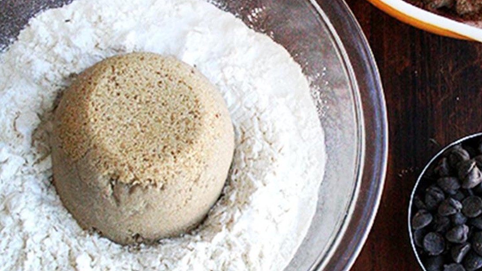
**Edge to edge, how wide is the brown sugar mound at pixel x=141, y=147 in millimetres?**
approx. 79mm

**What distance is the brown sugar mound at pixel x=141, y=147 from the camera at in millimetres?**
approx. 517mm

